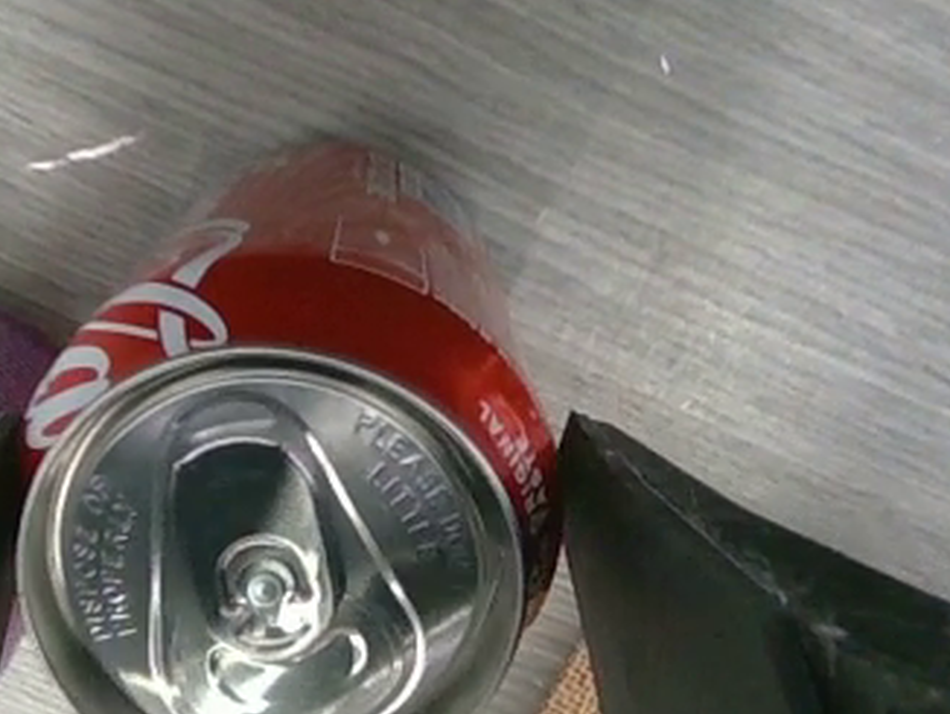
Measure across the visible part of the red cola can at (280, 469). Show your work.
Actual span: about 5.8 cm
Opposite edges: (111, 300), (494, 684)
Span in pixels = sqrt((494 - 111)^2 + (684 - 300)^2) = 542 px
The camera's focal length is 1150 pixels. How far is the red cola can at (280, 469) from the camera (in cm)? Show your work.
Depth = focal length * actual span / span in pixels = 1150 * 5.8 / 542 = 12.3 cm
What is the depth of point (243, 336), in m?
0.115
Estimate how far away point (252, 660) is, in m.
0.119
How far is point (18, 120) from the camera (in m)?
0.224
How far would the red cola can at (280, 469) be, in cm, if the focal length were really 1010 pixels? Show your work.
Depth = focal length * actual span / span in pixels = 1010 * 5.8 / 542 = 10.8 cm
